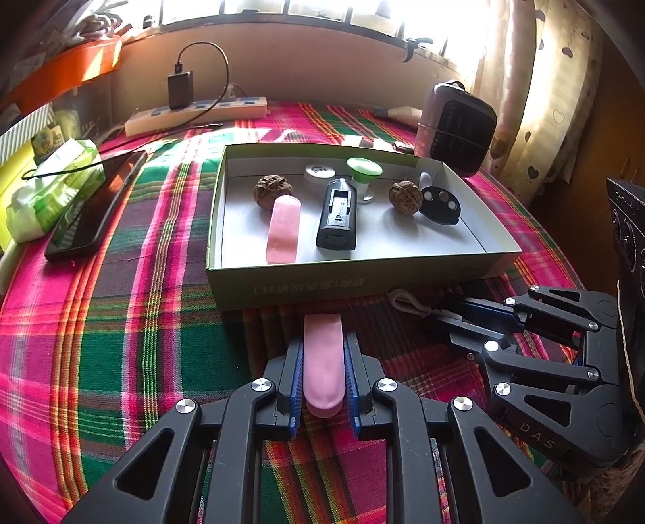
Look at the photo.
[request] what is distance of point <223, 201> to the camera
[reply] ~17.8 centimeters
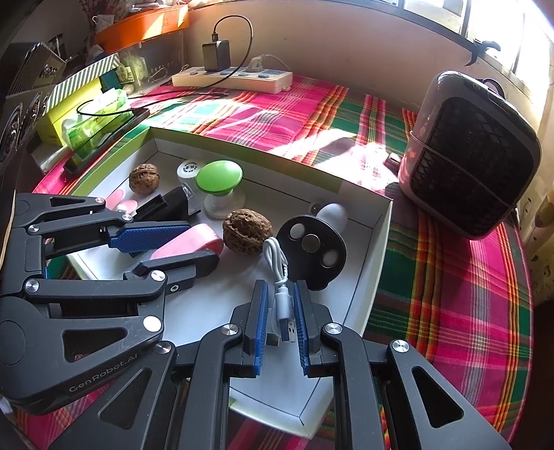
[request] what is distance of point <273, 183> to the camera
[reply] ~17.3 centimeters
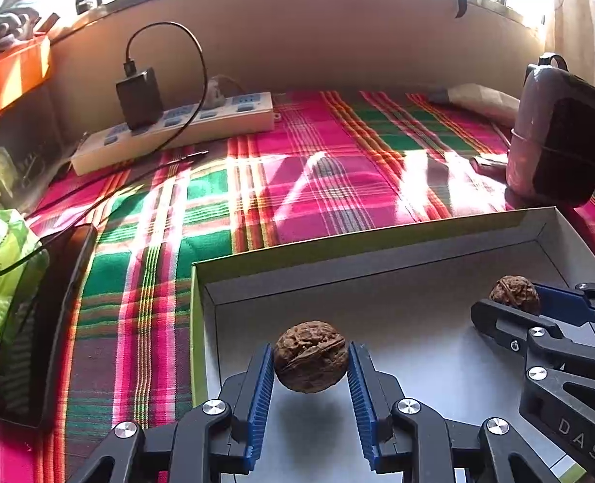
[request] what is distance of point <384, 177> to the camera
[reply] ~23.7 centimeters
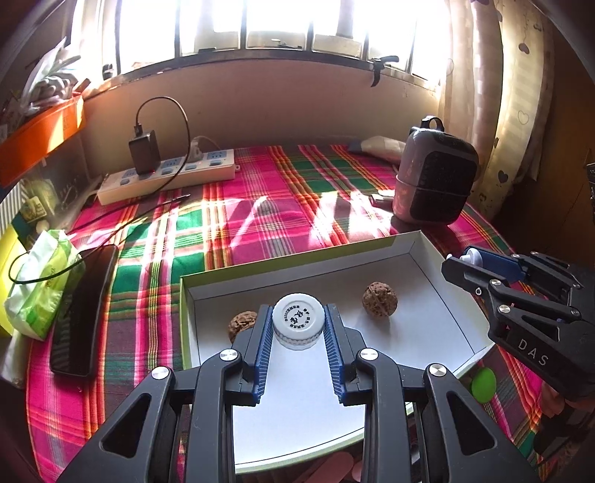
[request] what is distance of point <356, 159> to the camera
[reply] ~43.3 centimeters
